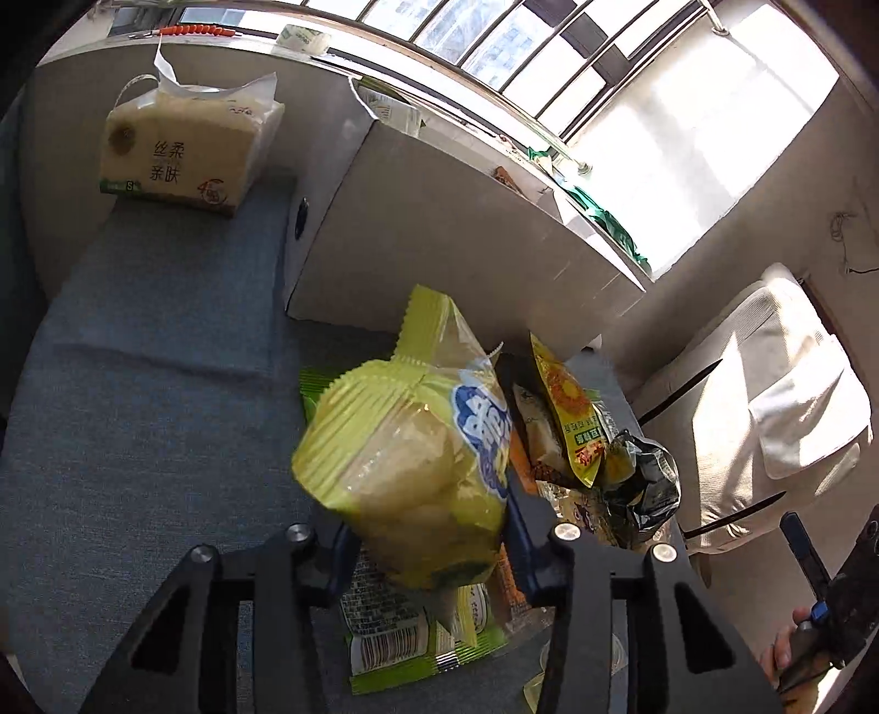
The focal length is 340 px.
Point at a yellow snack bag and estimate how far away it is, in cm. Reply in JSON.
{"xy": [404, 450], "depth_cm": 7.5}
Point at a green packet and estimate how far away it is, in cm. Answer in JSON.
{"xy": [395, 645], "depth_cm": 10.3}
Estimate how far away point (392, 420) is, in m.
0.079
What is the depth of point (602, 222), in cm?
54.2
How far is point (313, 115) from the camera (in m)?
0.236
